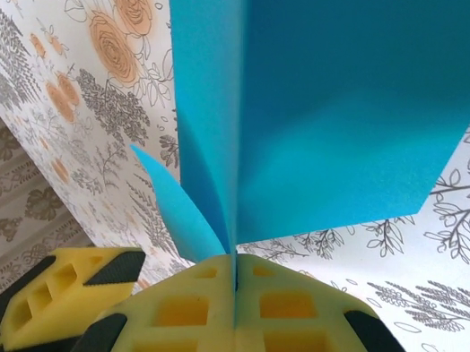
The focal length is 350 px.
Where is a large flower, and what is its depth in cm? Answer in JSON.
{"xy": [108, 40], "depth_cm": 18.7}
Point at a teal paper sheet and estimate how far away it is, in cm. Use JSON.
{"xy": [340, 49], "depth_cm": 9.0}
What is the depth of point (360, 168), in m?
0.108
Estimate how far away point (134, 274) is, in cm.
16.3
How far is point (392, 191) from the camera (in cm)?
10.8
